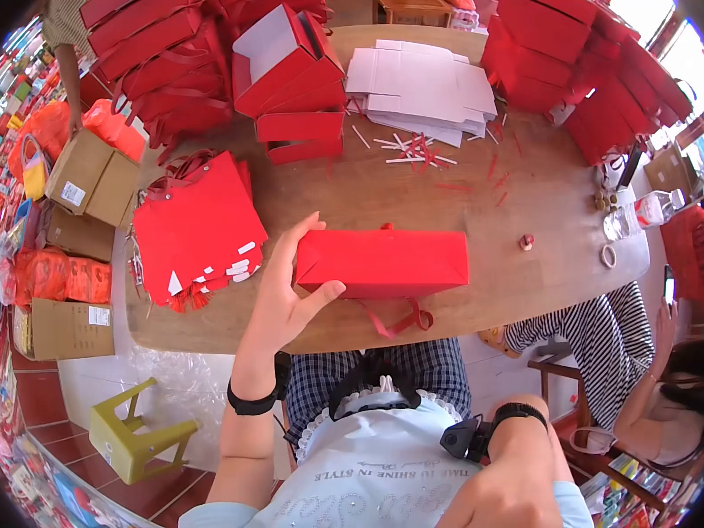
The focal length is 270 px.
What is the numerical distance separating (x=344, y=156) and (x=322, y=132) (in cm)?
8.2

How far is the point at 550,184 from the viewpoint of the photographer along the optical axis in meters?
0.429

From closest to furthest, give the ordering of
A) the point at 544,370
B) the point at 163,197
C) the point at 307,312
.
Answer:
the point at 307,312 → the point at 163,197 → the point at 544,370

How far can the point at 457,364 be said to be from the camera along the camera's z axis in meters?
0.544

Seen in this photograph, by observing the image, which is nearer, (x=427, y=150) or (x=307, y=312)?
(x=307, y=312)

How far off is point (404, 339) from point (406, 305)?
1.94 inches

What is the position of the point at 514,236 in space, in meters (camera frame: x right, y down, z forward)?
(0.282, -0.048, 0.408)

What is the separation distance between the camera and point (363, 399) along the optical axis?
1.498ft

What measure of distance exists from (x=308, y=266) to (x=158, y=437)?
110.4 cm

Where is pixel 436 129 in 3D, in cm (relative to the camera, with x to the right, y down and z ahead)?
(15.7, -25.1, 44.4)

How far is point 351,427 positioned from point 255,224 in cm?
33.3

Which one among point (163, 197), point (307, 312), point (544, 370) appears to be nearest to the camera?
point (307, 312)

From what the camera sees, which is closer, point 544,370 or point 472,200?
point 472,200

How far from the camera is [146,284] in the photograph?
0.381m

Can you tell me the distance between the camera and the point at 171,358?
1.045 metres

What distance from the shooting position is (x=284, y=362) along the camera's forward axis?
1.093 feet

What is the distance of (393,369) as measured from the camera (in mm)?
563

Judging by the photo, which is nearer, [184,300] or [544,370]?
[184,300]

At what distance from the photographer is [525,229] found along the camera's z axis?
408 mm

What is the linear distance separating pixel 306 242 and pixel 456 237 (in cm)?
15.8

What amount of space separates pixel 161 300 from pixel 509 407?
1.746 ft

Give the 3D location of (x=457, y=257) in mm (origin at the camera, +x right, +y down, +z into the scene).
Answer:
(109, -7, 265)

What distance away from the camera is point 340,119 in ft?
1.181
